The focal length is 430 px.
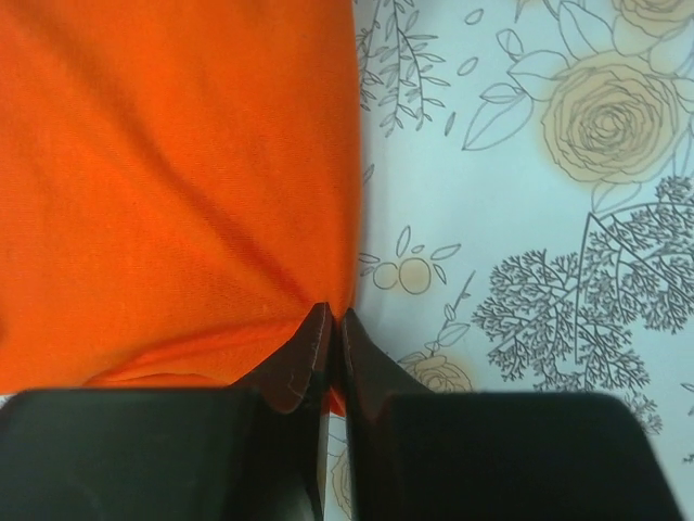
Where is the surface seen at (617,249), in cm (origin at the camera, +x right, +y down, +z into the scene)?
(9.0, -0.5, 13.5)

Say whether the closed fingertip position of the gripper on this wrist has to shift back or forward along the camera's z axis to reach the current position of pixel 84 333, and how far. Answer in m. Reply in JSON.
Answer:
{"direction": "forward", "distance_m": 0.019}

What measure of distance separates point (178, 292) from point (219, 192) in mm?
40

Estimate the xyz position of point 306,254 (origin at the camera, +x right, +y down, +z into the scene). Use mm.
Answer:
(-11, -3, 149)

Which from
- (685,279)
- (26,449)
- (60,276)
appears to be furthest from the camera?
(60,276)

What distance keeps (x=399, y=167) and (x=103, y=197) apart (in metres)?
0.11

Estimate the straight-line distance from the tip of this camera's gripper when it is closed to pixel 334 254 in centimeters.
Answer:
2.1

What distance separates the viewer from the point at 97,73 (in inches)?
5.99

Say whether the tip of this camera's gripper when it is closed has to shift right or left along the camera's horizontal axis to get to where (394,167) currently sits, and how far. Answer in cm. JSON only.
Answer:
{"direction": "right", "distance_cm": 2.0}

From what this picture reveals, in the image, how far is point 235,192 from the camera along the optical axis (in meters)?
0.15

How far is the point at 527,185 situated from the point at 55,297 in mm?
182

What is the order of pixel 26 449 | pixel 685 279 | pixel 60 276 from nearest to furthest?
pixel 26 449, pixel 685 279, pixel 60 276

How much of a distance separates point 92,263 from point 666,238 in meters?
0.20

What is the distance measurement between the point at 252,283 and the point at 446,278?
6.8cm

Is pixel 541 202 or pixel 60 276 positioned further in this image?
pixel 60 276

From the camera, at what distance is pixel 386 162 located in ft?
0.48

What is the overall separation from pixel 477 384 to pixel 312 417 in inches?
3.26

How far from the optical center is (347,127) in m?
0.14

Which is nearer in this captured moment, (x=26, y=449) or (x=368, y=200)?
(x=26, y=449)

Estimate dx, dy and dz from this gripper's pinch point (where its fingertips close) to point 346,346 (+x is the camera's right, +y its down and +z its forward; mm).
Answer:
(3, 3, -41)

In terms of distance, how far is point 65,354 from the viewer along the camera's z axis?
171 mm

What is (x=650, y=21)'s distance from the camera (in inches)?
5.01

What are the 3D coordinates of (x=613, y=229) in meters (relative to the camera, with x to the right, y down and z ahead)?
(0.088, -0.011, 0.135)

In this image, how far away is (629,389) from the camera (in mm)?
139

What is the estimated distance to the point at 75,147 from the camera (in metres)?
0.16

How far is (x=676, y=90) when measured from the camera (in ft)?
0.42
